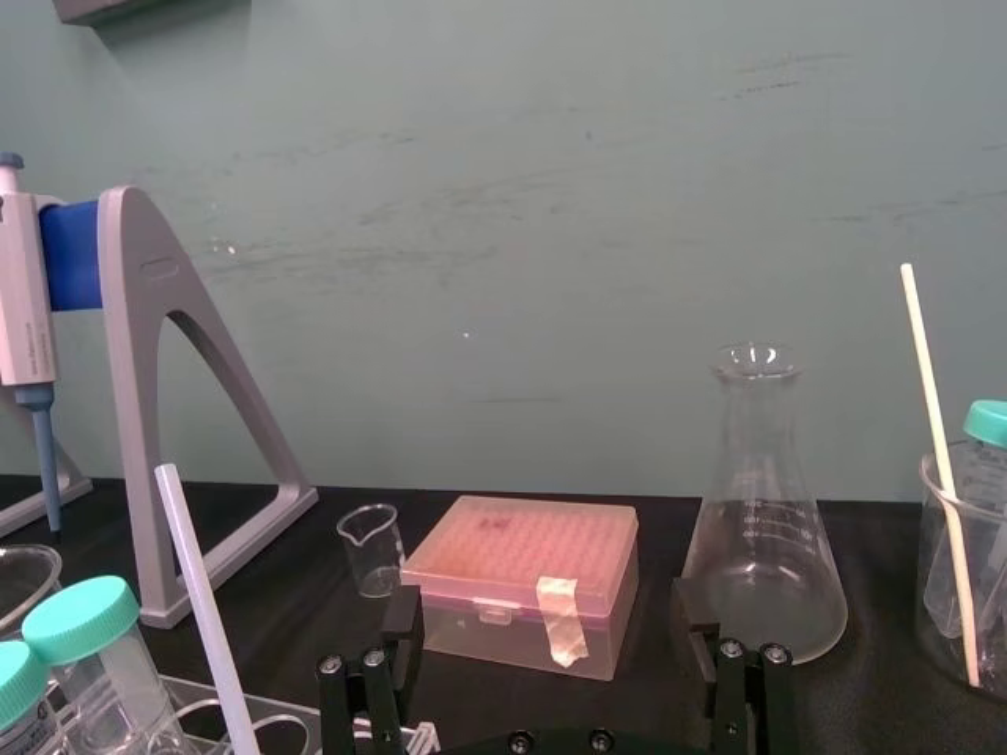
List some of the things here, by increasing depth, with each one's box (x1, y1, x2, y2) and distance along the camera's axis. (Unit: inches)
plastic tube with teal cap: [22, 576, 194, 755], 8.5 in
small glass beaker: [0, 544, 61, 640], 11.1 in
glass Erlenmeyer flask: [683, 343, 848, 662], 11.7 in
pink pipette tip box: [403, 495, 639, 680], 12.2 in
pipette stand: [39, 187, 318, 628], 14.7 in
small glass beaker: [337, 503, 404, 598], 15.1 in
plastic tube with teal cap: [0, 153, 61, 541], 15.3 in
pipette stand: [0, 385, 93, 536], 24.3 in

